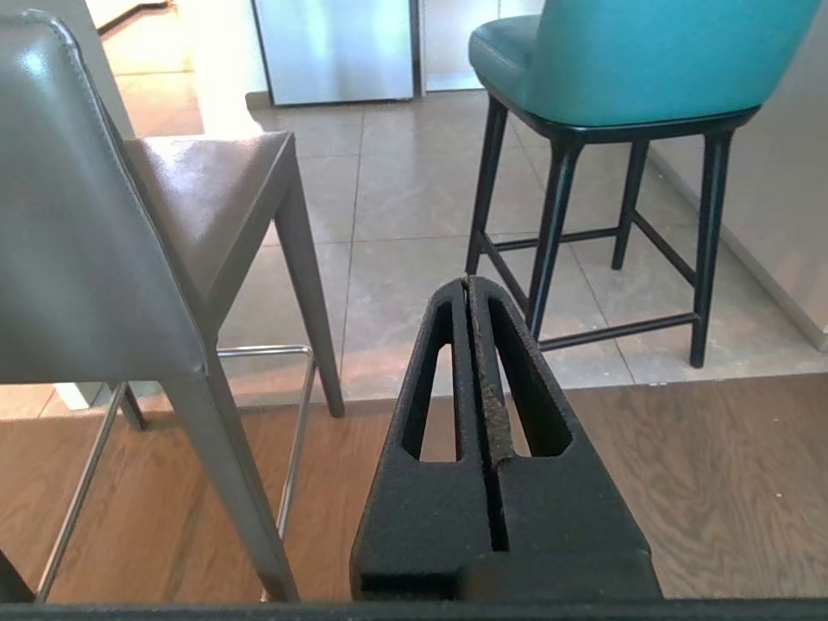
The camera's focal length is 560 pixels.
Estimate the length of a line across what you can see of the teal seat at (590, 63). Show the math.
Real size ≈ 48.7 cm
Endpoints: (471, 63), (788, 63)
Size in the image = 788 − 471 = 317 px
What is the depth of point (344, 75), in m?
2.375
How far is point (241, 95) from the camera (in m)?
2.594
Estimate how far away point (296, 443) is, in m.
0.903
